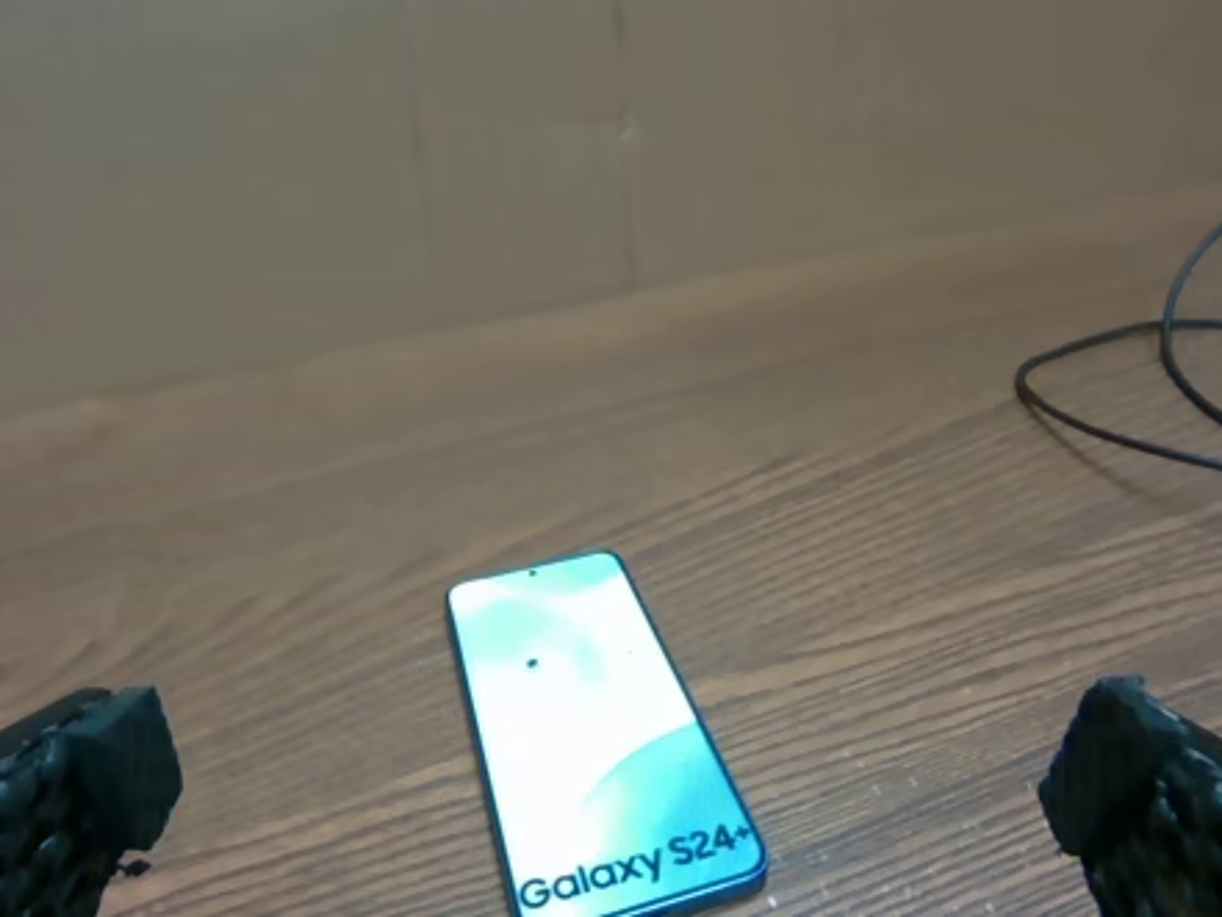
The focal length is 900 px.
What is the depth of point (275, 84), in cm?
53.8
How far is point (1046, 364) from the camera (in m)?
0.529
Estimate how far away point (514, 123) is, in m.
0.598
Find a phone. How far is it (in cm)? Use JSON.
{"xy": [624, 832], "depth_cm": 26.9}
